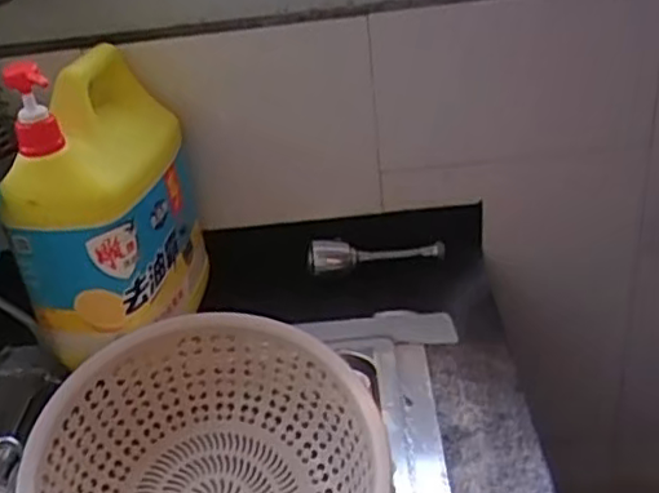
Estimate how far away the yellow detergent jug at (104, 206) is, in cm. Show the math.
Opposite edges: (18, 60), (81, 364)
Actual size ≈ 30.0 cm
Size in the image = sqrt((81 - 18)^2 + (364 - 60)^2) = 310 px
Focal length ≈ 760 px
Distance from the camera = focal length * actual size / size in the image = 760 * 30.0 / 310 = 73.5 cm
